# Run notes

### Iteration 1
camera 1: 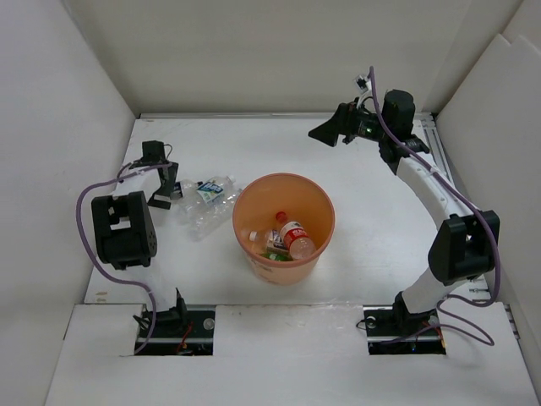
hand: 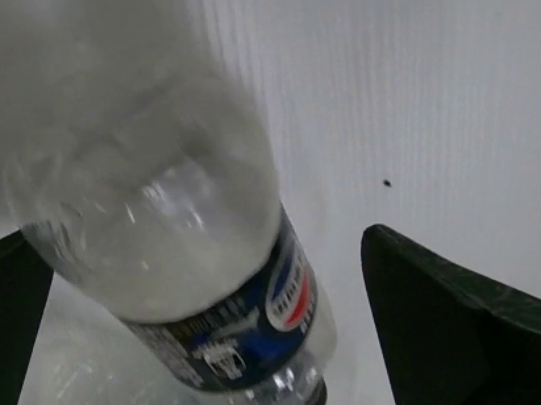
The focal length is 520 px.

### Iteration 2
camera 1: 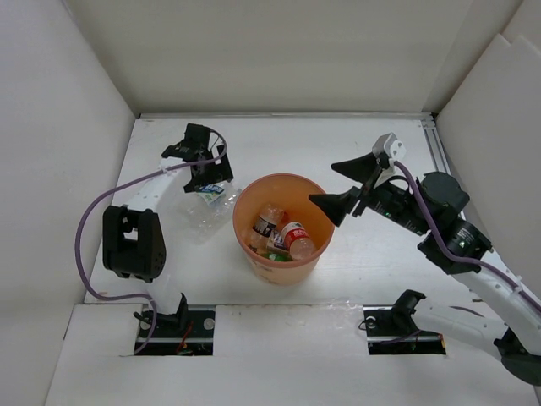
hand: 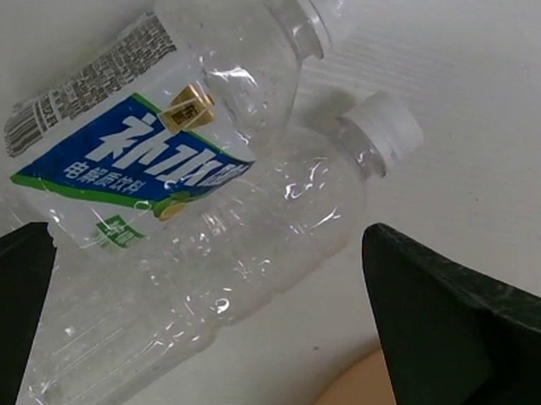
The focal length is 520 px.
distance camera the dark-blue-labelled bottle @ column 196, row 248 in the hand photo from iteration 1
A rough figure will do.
5 inches or so.
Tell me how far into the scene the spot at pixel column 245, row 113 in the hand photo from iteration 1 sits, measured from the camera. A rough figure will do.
I'd say 7 inches.
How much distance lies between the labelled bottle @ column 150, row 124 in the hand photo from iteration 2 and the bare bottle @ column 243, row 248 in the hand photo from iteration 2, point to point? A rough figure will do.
Looks like 4 inches.
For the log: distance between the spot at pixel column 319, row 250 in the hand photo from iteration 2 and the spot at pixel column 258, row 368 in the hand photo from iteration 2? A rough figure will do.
3 inches
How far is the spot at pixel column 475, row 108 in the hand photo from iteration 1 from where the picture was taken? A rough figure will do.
I'd estimate 8 inches.
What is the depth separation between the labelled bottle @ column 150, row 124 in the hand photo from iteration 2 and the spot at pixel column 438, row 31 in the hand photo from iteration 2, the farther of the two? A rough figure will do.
By about 3 inches.
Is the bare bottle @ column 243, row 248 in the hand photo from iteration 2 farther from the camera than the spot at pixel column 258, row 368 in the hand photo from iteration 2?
nope
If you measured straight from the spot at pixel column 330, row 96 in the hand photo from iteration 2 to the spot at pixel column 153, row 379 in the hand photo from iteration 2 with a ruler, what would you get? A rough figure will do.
Straight line: 7 inches.
